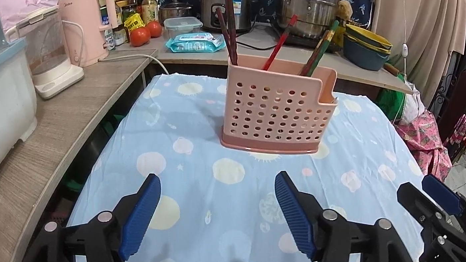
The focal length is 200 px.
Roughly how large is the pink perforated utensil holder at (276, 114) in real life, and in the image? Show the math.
Real span ≈ 15.8 cm
Opposite edges: (275, 153), (284, 61)
Span in the image = √((284 - 275)² + (153 - 61)²) = 92 px
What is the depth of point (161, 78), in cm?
54.3
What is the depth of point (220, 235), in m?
0.23
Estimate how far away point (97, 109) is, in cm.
35.4
